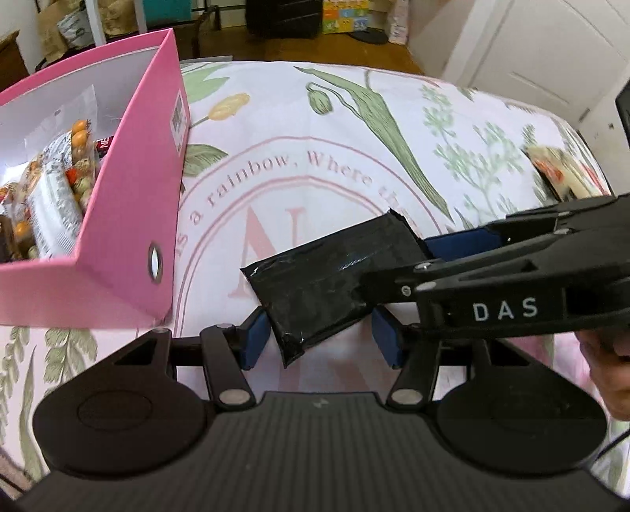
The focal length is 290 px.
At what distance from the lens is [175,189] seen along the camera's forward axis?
0.690 ft

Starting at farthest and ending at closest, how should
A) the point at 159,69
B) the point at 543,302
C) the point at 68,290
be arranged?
the point at 159,69 > the point at 68,290 > the point at 543,302

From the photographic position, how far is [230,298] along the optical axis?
18.8 cm

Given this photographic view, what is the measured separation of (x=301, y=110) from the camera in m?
0.279

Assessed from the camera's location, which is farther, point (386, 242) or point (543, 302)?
point (386, 242)

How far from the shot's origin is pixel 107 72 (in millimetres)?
178

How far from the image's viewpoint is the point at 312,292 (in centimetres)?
16.4

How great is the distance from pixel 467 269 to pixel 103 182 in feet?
0.480

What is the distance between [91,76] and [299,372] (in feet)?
0.992

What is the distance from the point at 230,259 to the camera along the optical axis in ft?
0.663

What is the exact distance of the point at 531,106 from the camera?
390mm

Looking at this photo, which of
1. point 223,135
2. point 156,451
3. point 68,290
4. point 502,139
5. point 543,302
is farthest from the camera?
point 502,139

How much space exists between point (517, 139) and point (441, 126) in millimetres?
129

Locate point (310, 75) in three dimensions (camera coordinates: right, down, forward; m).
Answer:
(-0.010, -0.207, 0.320)

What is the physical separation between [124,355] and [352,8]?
1.686 m

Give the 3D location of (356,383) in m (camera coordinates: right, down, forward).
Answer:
(0.024, 0.088, 0.169)

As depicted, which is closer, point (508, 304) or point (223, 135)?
point (508, 304)

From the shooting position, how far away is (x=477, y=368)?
68 millimetres

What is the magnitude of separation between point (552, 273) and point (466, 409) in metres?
0.043

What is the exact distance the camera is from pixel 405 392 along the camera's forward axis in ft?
0.203

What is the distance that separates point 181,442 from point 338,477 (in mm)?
28

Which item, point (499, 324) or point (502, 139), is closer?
point (499, 324)

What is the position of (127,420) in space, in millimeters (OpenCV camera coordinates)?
(-39, 36, 42)
